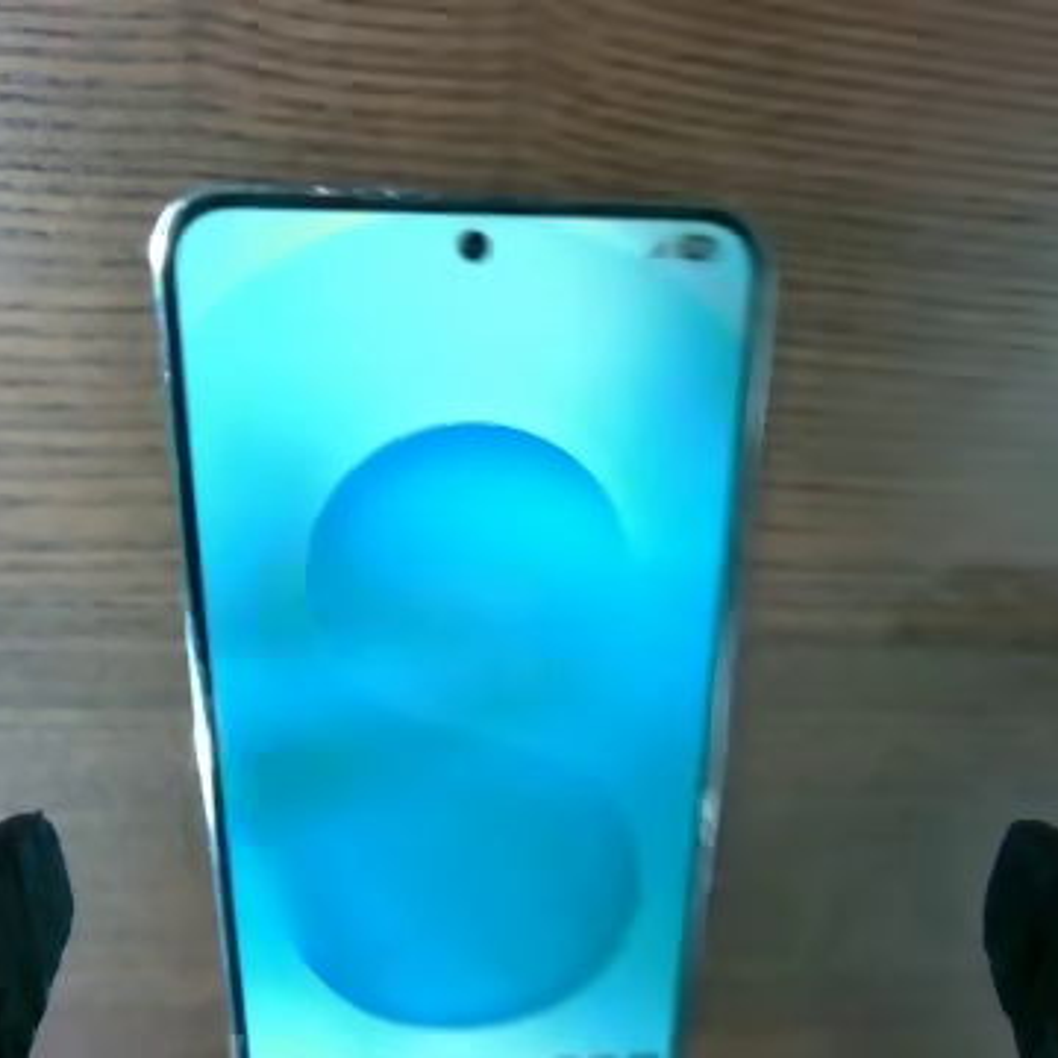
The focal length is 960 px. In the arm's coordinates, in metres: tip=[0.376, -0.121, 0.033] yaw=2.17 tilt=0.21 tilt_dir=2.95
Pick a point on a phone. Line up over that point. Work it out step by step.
Phone: at (465, 371)
Going straight down, the gripper lands at: (497, 705)
Gap right in the image: about -0.004 m
Gap up in the image: about 0.044 m
Image right, in the arm's axes = (cos(yaw), sin(yaw)) = (cos(2.17), sin(2.17)) = (-0.564, 0.826)
Image up, in the arm's axes = (-sin(yaw), cos(yaw)) = (-0.826, -0.564)
Move = gap right * image right + gap up * image up = -0.004 * (-0.564, 0.826) + 0.044 * (-0.826, -0.564) = (-0.034, -0.028) m
Goal = tip + move = (0.376, -0.121) + (-0.034, -0.028) = (0.342, -0.149) m
Distance to move = sqrt((-0.034)^2 + (-0.028)^2) = 0.044 m
Lined up to begin with (within 0.02 m)? 0.044 >= 0.02, so no
